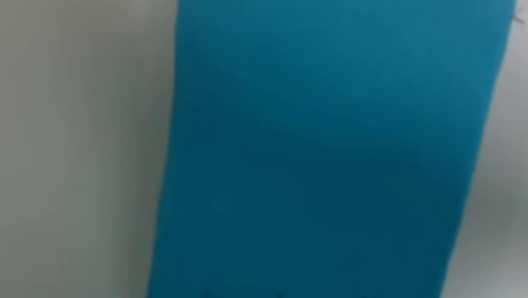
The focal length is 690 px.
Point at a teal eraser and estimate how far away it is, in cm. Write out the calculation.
Pixel: (330, 159)
Edge pixels: (159, 209), (454, 242)
Span in the image = √((454 − 159)² + (242 − 209)²) = 297 px
Physical span ≈ 4.9 cm
Depth = focal length × physical span ÷ span in the image = 690 × 4.9 ÷ 297 = 11.4 cm
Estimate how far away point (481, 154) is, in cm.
11.6
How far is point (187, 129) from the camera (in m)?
0.108
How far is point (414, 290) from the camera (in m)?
0.115
